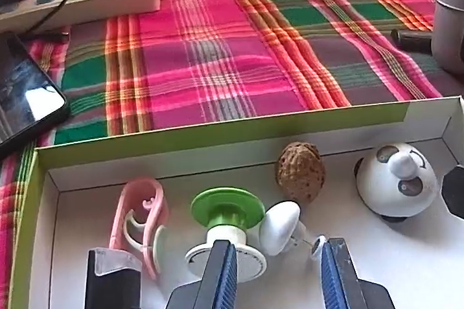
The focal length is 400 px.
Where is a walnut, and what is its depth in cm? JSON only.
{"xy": [297, 169], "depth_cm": 18.6}
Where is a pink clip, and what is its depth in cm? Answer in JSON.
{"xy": [142, 210], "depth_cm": 18.2}
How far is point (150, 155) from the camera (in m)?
0.196
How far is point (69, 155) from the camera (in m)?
0.182
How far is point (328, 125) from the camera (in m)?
0.212
